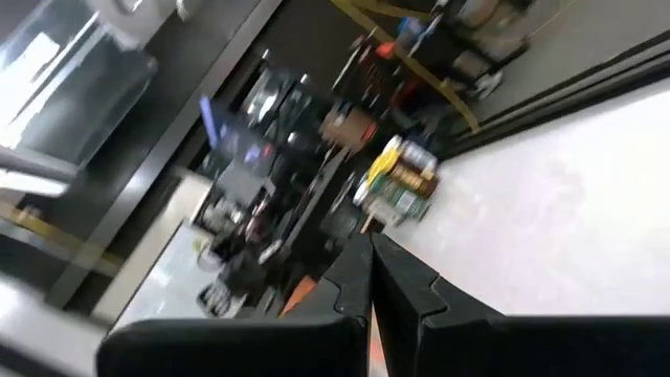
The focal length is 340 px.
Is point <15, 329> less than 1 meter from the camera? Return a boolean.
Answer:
false
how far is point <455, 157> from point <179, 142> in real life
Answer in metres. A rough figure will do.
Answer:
about 2.9 meters
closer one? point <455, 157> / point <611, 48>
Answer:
point <455, 157>
